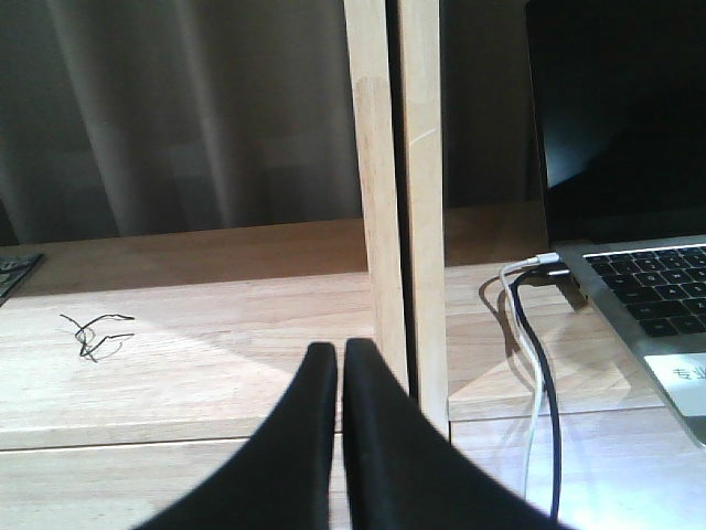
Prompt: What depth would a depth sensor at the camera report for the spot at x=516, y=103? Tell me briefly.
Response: The distance from the camera to the spot at x=516, y=103 is 62.1 centimeters.

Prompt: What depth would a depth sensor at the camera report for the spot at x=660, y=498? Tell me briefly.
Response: The distance from the camera to the spot at x=660, y=498 is 37.9 centimeters.

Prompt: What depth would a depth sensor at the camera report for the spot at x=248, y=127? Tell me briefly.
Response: The distance from the camera to the spot at x=248, y=127 is 65.5 centimeters.

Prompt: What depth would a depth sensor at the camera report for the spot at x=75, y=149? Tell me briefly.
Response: The distance from the camera to the spot at x=75, y=149 is 66.7 centimeters.

